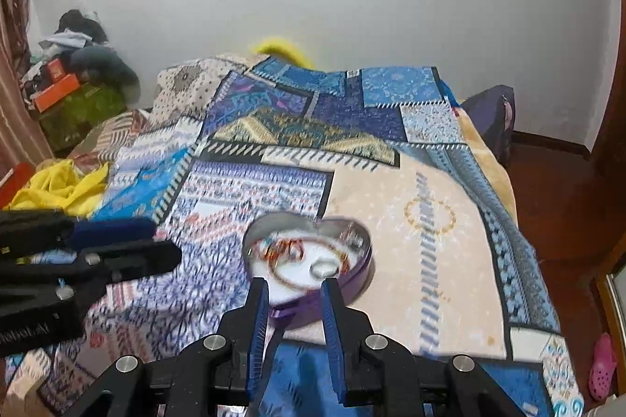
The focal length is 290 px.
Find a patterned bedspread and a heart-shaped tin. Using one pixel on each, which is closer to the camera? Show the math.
Patterned bedspread: pixel (373, 147), depth ≈ 34.1 cm
Heart-shaped tin: pixel (344, 237), depth ≈ 23.0 cm
Compare the depths: 23.0 < 34.1
Answer: heart-shaped tin
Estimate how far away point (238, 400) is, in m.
0.065
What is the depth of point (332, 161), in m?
0.320
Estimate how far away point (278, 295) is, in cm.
18.3
